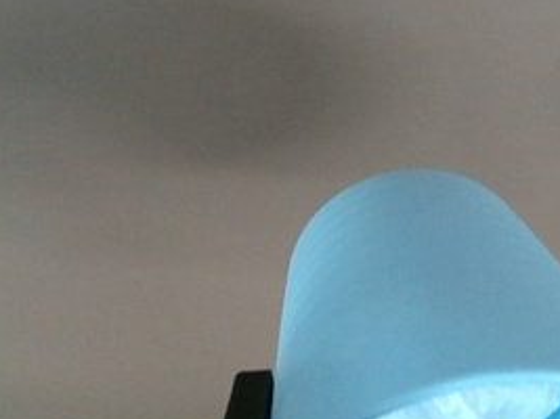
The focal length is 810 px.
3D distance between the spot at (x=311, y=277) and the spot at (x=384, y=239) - 0.7 inches
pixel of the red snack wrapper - no red snack wrapper in view
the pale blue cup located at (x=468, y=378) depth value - 4.4 inches
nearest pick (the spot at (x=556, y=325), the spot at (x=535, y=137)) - the spot at (x=556, y=325)
